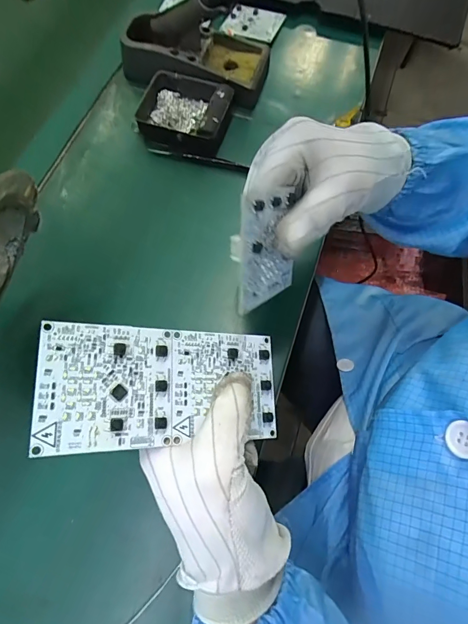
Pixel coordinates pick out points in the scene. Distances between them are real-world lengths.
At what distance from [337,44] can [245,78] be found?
15.9 centimetres

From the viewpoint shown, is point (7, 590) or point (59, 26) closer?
point (7, 590)

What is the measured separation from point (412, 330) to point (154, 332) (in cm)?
35.1

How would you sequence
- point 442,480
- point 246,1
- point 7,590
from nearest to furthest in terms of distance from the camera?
point 442,480 < point 7,590 < point 246,1

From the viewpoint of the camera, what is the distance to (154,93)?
17.08 inches

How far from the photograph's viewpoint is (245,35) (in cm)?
48.3

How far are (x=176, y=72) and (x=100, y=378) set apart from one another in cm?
38.3

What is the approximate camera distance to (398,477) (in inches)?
8.82

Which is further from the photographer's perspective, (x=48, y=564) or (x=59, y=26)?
(x=59, y=26)

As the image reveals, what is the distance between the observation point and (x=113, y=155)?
1.386 ft

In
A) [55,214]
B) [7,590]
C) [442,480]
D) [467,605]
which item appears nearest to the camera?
[467,605]

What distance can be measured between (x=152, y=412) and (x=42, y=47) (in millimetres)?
659

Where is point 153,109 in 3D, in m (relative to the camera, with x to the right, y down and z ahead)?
(-0.093, -0.235, 0.435)

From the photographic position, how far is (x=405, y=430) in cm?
23.5

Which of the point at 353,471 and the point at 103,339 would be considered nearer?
the point at 103,339

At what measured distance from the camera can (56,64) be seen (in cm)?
60.7

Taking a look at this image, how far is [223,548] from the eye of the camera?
0.186m

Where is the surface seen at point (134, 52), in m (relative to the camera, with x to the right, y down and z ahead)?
(-0.116, -0.302, 0.436)

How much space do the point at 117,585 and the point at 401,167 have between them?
362 millimetres

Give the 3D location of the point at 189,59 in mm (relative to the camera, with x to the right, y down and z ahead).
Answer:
(-50, -287, 426)

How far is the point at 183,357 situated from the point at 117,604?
198 mm

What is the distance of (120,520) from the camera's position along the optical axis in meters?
0.297

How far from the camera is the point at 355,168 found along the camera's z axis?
23.5 centimetres
